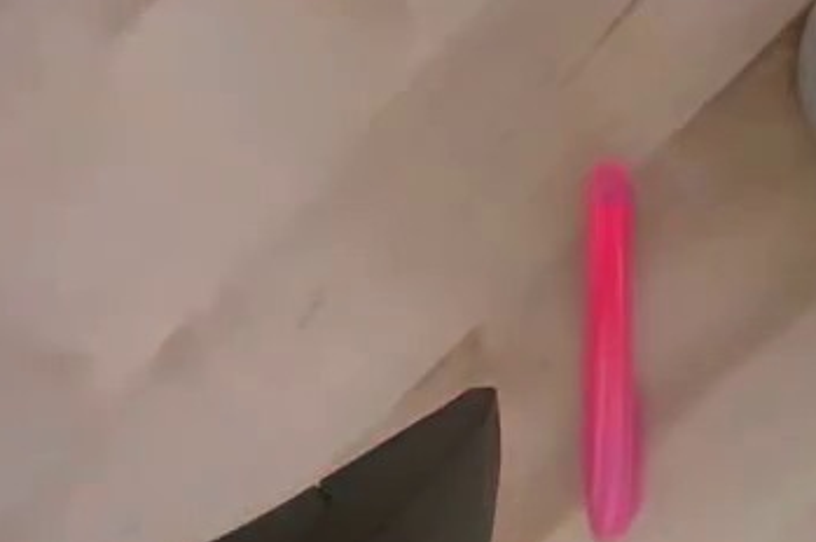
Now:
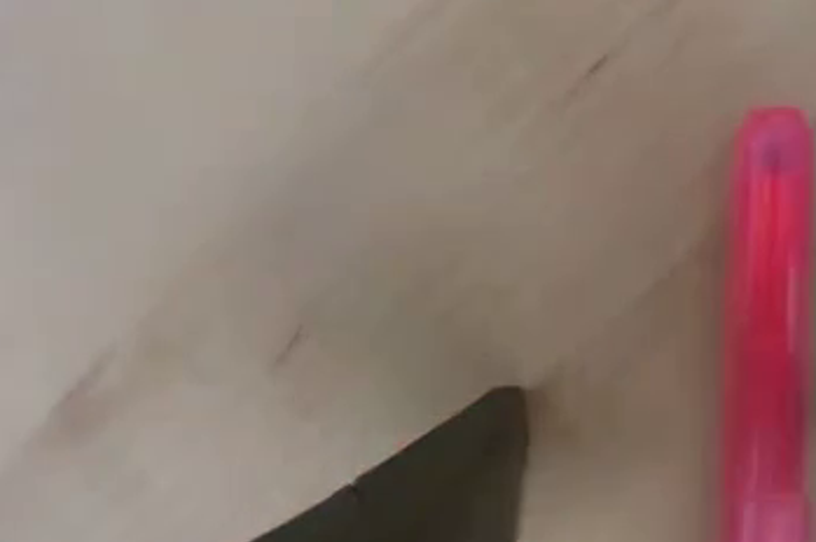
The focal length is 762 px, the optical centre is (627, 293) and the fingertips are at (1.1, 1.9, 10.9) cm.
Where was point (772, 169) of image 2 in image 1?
[607, 203]
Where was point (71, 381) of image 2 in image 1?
[171, 328]
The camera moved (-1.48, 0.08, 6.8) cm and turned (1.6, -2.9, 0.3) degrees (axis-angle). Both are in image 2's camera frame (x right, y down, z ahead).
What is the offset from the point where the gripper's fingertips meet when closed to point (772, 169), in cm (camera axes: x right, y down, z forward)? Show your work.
Match in image 1: (607, 203)
Lens distortion: small
Corrected for the turn = (607, 203) rotated by (-1.6, 2.9, -0.3) degrees = (645, 225)
Parallax in x = 645 - 772 = -127 px
Pixels from centre = 645 - 627 = 18 px
Depth = (focal length · move right - pixels from centre · move ahead) / parallax = (762 · (-1.48) - 18 · 6.8) / (-127) = (-1127.76 - 122.4) / (-127) = -1250.16 / (-127) = 9.8 cm
Right of the camera = (x - centre x) · depth / focal length = (772 - 627) · 9.8 / 762 = 1.9 cm
Down from the camera = (y - centre y) · depth / focal length = (169 - 293) · 9.8 / 762 = -1.6 cm
Offset = (right, down, depth) - fingertips = (1.9, -1.6, 9.8) - (1.1, 1.9, 10.9) = (0.8, -3.5, -1.1) cm
Would the fingertips close on that exact spot? no
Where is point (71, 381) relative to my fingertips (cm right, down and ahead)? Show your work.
Match in image 1: (171, 328)
Lens distortion: small
Corrected for the turn = (171, 328) rotated by (-1.6, 2.9, -0.3) degrees = (221, 350)
Parallax in x = 221 - 71 = 150 px
Pixels from centre = 221 - 627 = -406 px
Depth = (focal length · move right - pixels from centre · move ahead) / parallax = (762 · (-1.48) - (-406) · 6.8) / 150 = (-1127.76 - (-2760.8)) / 150 = 1633.04 / 150 = 10.9 cm
Right of the camera ≈ -8.1 cm
Down from the camera ≈ 1.3 cm
Offset = (right, down, depth) - fingertips = (-8.1, 1.3, 10.9) - (1.1, 1.9, 10.9) = (-9.2, -0.6, 0.0) cm
Would the fingertips close on that exact spot? no
